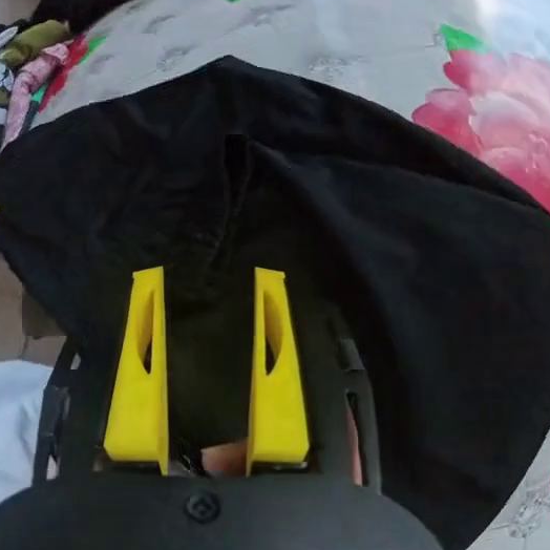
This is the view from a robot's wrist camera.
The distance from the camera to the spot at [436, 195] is 15.7 centimetres.
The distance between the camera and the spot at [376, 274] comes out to 15.0 centimetres.
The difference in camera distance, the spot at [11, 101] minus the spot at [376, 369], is 20.2 centimetres.
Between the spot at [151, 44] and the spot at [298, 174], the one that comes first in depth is the spot at [298, 174].
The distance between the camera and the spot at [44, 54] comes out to 36.6 centimetres.
